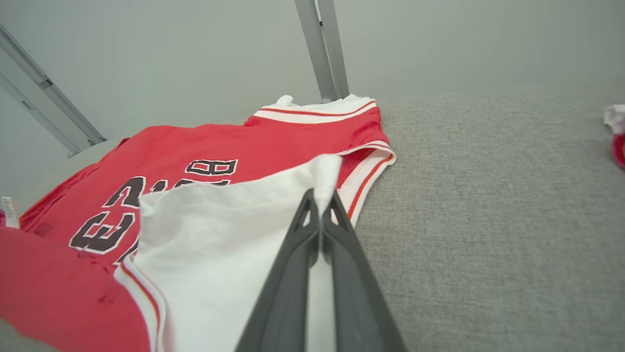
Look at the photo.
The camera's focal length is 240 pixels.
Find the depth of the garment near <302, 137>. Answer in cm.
Looks like 24.6 centimetres.

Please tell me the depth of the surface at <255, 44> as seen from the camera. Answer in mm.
It's 573 millimetres away.

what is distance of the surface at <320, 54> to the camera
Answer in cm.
It's 54.9 centimetres away.

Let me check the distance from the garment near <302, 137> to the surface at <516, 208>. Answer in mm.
About 178 millimetres, straight-line.

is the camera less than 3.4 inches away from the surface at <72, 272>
No

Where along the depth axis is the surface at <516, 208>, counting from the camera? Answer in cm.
Approximately 13.4 centimetres.

